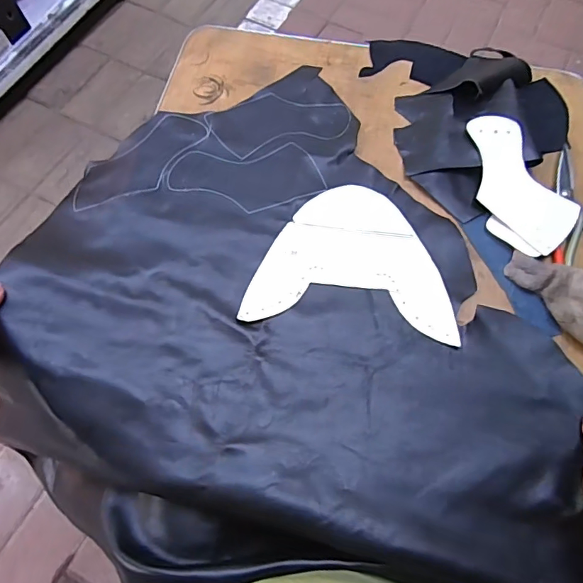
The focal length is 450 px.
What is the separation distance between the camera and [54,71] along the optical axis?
142.2cm

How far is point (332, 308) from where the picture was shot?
0.490 meters

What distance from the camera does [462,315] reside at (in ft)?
1.595

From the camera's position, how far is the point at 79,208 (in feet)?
1.780

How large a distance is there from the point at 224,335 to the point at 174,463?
0.132 metres

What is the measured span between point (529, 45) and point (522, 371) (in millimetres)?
1520

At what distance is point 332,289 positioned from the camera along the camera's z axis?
499mm

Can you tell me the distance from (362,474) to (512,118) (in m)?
0.483

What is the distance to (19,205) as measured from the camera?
121.6 centimetres

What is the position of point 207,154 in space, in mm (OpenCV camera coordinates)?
(-110, -178, 579)

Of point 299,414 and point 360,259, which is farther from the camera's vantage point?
point 360,259

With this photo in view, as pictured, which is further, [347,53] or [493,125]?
[347,53]

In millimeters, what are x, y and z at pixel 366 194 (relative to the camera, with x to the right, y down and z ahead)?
(93, -120, 554)

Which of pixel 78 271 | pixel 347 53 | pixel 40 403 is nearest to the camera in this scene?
pixel 40 403

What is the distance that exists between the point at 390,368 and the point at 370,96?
0.397 meters

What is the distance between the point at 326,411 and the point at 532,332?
9.42 inches

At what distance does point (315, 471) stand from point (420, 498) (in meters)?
0.098

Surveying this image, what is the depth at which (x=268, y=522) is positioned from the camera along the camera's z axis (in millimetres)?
399

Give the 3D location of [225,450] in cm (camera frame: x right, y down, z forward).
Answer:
(-6.2, 14.9, 41.9)

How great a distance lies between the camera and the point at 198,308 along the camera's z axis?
1.584 feet

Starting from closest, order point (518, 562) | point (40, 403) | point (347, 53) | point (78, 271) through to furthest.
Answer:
point (518, 562) < point (40, 403) < point (78, 271) < point (347, 53)

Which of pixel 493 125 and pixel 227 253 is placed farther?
pixel 493 125

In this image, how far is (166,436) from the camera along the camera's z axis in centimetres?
42.4
